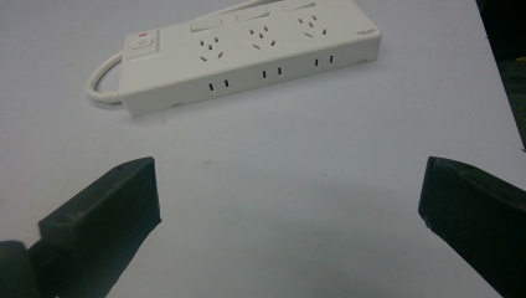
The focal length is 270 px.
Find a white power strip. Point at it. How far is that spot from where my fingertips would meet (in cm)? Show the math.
Where the fingertips would meet: pixel (283, 164), depth ≈ 11.2 cm
White power strip: pixel (232, 52), depth ≈ 21.7 cm
Forward = object depth − fingertip depth = 21.7 − 11.2 = 10.5 cm
Right of the fingertips ≈ -3.3 cm
Down from the fingertips ≈ -8.4 cm
Distance = √(forward² + right² + down²) = √(10.5² + (-3.3)² + (-8.4)²) = 13.8 cm
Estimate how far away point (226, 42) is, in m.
0.23
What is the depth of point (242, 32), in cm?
23.1
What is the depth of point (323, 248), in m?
0.14
